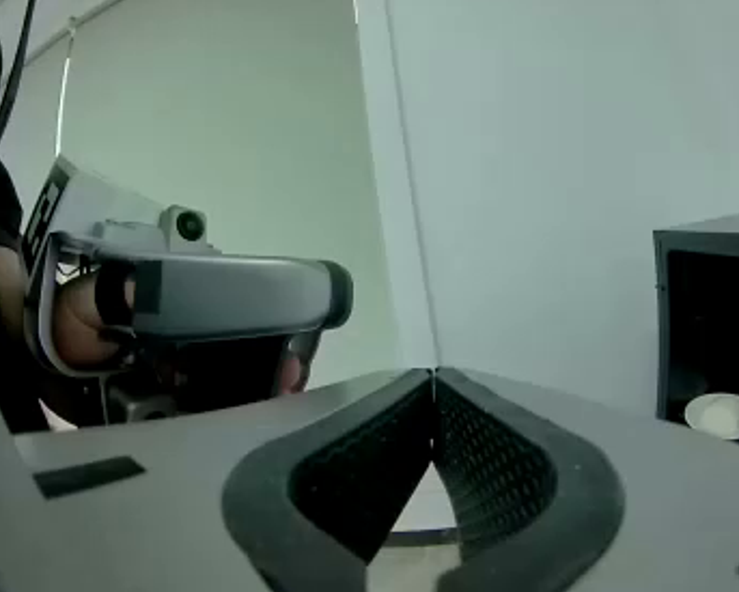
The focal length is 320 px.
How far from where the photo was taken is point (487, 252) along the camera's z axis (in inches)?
32.32

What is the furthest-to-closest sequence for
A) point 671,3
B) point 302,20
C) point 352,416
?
point 302,20, point 671,3, point 352,416

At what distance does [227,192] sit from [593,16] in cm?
133.1

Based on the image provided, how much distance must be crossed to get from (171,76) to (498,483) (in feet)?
5.19

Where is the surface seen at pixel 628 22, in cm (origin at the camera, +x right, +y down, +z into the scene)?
(75.4, -78.9, 54.8)

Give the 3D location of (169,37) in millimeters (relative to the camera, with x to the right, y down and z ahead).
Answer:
(-914, -1013, 1035)

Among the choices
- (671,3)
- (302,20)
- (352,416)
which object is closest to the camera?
(352,416)

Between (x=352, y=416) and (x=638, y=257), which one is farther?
(x=638, y=257)

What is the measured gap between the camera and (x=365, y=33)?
29.84 inches

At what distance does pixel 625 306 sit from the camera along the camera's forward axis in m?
0.77

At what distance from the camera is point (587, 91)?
646mm

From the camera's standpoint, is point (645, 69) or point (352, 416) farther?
point (645, 69)

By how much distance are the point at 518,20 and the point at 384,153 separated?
0.57m

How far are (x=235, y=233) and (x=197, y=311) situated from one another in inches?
43.15

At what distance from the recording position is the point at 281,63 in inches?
36.91

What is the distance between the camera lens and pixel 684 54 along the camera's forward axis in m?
0.49

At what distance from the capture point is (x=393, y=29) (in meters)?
0.74

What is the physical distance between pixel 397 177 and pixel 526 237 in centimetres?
38.8

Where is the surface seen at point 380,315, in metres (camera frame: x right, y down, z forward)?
(0.031, 0.058, 0.986)

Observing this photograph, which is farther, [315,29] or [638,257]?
[315,29]

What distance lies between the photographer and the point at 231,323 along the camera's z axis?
100 mm

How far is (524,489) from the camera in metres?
0.07

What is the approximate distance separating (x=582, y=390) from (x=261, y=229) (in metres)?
1.12
